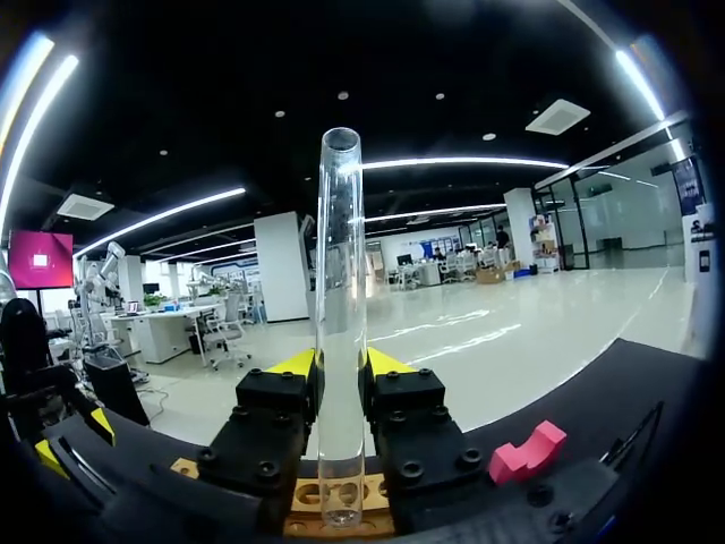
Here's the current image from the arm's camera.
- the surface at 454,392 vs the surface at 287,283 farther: The surface at 287,283
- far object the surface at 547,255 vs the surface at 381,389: The surface at 547,255
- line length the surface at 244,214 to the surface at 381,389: 5.44 m
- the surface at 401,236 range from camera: 5.76 m
